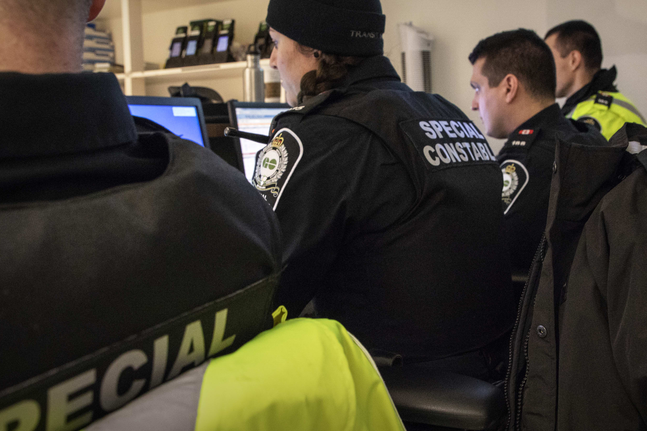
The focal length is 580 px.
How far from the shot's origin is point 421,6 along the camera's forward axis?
2998mm

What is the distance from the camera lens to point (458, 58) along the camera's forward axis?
116 inches

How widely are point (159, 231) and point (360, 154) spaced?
2.37 feet

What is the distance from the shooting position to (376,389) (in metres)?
0.45

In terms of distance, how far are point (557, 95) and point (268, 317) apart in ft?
7.98

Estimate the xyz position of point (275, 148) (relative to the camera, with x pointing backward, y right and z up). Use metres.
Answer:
(-1.10, -0.09, 0.13)

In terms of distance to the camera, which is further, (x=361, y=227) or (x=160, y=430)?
(x=361, y=227)

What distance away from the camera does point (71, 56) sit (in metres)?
0.47

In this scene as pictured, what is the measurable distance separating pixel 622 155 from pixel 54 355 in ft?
2.65

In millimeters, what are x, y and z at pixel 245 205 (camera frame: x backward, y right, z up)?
(-477, -63, 9)

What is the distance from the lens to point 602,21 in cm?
260

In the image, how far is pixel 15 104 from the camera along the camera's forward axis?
1.26ft

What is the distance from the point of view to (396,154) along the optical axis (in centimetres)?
109

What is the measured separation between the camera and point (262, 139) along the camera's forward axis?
139cm

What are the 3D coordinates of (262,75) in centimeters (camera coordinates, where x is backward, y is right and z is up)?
(-258, -27, 63)

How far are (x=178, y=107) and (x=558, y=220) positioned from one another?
3.81ft

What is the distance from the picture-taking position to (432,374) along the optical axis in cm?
86

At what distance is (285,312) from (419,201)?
24.7 inches

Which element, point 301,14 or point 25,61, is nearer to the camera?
point 25,61

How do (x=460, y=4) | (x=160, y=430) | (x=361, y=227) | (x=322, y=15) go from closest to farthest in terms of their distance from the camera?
1. (x=160, y=430)
2. (x=361, y=227)
3. (x=322, y=15)
4. (x=460, y=4)

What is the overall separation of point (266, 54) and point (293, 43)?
1.72 m

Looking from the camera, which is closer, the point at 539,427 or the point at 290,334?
the point at 290,334

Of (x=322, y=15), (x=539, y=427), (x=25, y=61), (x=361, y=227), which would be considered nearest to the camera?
(x=25, y=61)
